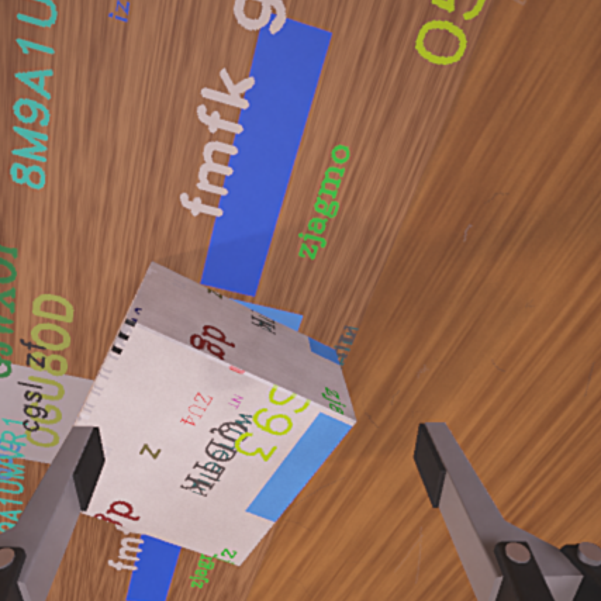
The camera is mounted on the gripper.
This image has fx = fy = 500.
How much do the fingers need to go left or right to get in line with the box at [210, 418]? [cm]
left by 1.7
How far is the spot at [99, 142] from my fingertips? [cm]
11.6
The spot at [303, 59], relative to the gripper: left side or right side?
right
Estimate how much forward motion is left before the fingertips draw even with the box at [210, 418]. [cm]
2.3
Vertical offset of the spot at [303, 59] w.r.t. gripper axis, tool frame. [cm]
up by 9.9
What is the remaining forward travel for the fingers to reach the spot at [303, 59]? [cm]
7.2
